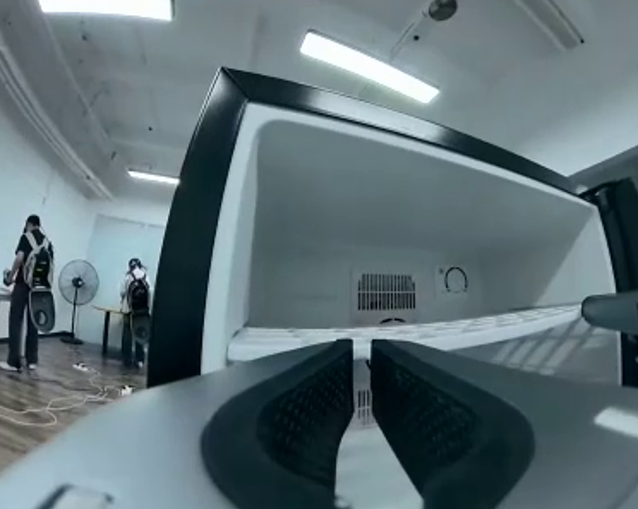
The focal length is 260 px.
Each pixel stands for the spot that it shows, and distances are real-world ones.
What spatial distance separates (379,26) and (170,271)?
285.0 cm

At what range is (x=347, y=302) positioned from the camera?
323 mm

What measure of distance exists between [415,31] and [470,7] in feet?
1.915

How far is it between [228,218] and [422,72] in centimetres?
323.9

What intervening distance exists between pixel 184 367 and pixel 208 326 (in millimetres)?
18

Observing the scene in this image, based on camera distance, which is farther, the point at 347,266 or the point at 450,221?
the point at 347,266

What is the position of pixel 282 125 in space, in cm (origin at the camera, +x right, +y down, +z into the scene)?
(-2.1, -6.6, 12.4)

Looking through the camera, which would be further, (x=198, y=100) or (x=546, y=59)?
(x=198, y=100)

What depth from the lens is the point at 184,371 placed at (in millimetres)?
90

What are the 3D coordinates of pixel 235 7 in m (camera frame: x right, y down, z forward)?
(-0.876, -2.251, 1.755)

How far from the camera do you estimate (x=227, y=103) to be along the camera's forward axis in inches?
4.49

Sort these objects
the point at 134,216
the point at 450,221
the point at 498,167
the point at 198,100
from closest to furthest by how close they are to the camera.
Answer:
the point at 498,167, the point at 450,221, the point at 198,100, the point at 134,216

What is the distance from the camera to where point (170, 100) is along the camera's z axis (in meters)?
2.983

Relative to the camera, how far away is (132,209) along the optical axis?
441.7 cm

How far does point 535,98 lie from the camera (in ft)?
6.071

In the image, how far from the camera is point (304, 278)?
0.313 m

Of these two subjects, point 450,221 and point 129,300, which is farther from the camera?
point 129,300

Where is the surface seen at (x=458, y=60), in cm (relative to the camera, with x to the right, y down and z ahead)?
(148.0, -209.6, 206.6)

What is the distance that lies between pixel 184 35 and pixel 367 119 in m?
3.241

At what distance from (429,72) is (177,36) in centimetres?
283.4

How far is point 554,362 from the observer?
231 mm

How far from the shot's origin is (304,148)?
0.455ft

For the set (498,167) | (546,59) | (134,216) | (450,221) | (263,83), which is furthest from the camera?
(134,216)
